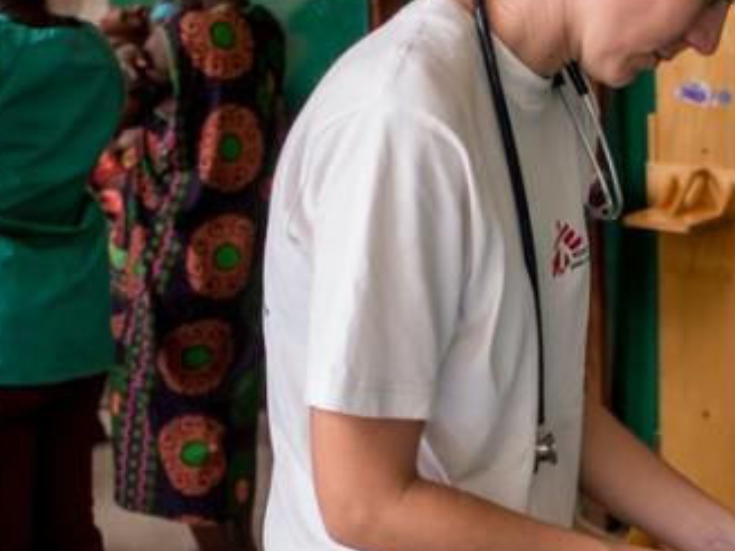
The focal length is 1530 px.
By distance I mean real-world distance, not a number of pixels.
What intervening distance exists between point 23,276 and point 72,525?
0.56 m

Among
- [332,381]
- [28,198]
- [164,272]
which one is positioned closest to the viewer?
[332,381]

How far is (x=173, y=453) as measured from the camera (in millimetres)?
3659

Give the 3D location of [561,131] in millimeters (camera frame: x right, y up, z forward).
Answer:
(184, 137, 1442)

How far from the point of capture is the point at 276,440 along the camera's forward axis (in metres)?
1.44

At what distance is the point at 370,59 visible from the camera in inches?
51.2

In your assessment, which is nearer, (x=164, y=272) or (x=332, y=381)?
(x=332, y=381)

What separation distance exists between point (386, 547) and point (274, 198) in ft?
1.12

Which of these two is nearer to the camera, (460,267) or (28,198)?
(460,267)

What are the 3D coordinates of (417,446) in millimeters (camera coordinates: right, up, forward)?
(43, -145, 1291)

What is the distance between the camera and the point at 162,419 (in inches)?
144

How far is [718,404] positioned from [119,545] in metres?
1.77

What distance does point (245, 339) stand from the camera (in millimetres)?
3669

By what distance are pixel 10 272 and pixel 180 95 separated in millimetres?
972

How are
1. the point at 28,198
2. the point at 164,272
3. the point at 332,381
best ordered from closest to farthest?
the point at 332,381 → the point at 28,198 → the point at 164,272

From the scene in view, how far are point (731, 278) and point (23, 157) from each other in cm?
182

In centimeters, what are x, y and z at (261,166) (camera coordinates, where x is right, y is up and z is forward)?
(-24, 25, 358)

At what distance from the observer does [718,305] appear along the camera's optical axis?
373cm

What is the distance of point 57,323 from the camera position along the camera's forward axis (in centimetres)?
268

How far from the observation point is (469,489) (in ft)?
4.57

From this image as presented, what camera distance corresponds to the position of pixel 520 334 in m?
1.34

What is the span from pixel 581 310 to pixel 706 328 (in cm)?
238

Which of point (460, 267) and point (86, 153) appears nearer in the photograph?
point (460, 267)
